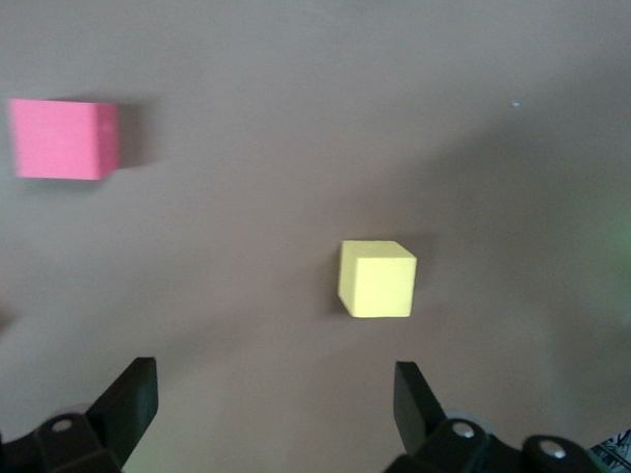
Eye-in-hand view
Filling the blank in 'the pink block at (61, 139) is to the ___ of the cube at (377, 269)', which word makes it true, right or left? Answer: left
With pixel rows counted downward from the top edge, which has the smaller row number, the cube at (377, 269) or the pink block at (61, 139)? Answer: the pink block
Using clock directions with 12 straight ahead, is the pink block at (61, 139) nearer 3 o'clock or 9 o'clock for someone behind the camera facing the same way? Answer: 9 o'clock
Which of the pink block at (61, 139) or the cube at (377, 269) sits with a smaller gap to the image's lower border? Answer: the cube
